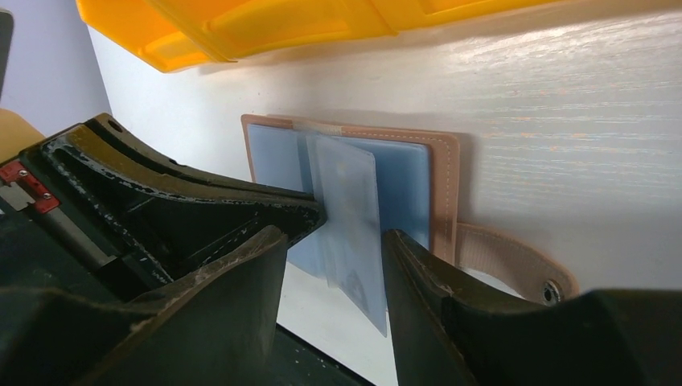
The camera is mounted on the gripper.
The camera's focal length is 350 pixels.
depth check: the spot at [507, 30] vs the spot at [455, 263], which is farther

the spot at [455, 263]

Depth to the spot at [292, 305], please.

0.295 m

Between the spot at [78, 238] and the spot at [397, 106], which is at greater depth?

the spot at [397, 106]

